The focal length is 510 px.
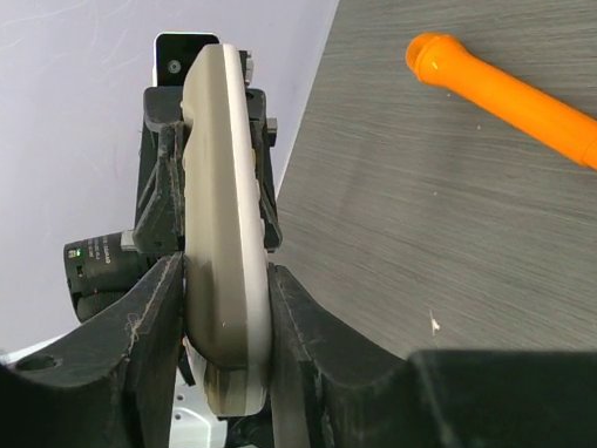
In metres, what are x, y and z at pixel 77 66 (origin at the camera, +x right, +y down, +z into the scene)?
(-0.279, -0.200, 0.609)

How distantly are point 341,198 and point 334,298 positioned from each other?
0.396ft

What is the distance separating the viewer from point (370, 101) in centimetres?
62.2

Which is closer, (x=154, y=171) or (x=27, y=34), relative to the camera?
(x=154, y=171)

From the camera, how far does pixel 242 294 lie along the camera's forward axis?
0.413 feet

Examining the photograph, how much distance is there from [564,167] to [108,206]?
0.54m

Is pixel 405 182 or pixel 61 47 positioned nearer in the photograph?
pixel 405 182

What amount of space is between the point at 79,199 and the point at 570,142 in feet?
1.83

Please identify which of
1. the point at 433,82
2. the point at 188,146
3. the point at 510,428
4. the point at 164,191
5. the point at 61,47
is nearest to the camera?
the point at 510,428

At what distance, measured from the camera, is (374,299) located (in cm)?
55.3

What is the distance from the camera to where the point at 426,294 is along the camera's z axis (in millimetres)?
503

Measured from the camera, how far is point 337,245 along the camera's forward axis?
0.62m

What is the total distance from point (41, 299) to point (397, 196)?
48.9 centimetres

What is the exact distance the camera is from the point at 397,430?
0.134ft

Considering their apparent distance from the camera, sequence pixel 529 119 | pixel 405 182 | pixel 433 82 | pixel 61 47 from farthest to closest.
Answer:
pixel 61 47 > pixel 405 182 > pixel 433 82 > pixel 529 119

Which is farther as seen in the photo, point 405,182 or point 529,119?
point 405,182

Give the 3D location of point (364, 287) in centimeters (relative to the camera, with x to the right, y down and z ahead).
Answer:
(6.9, 7.0, 56.9)

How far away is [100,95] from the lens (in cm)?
63.3

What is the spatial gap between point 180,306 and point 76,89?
0.58 meters

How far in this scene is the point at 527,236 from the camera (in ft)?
1.44

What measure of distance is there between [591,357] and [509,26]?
0.52 m

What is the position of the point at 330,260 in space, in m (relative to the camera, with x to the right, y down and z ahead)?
(0.036, 0.044, 0.621)

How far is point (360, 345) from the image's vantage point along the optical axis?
87 millimetres
